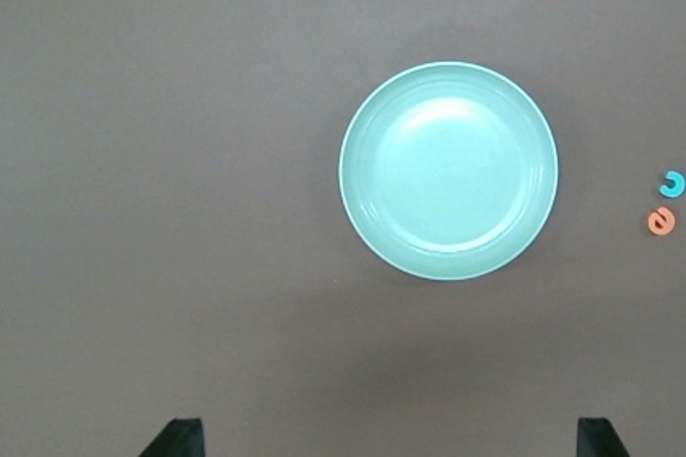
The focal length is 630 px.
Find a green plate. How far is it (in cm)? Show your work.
Location: (447, 171)
Opposite edges: (338, 171), (558, 171)
Span in pixels = 558 - 338 = 220 px
True span ~ 19.8 cm
Distance from the camera = focal length * true span / span in pixels = 630 * 19.8 / 220 = 56.7 cm
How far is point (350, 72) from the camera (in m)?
0.582
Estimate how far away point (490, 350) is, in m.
0.612
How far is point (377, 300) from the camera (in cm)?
60.5
